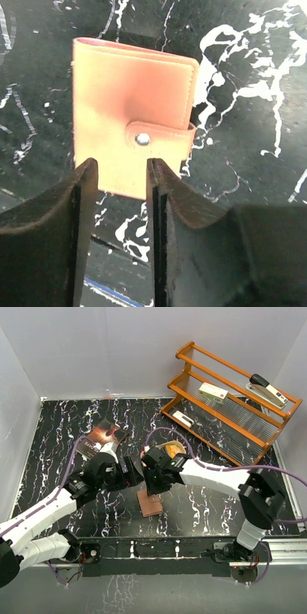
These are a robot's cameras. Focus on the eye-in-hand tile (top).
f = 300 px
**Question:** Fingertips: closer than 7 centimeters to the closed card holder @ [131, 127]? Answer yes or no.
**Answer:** yes

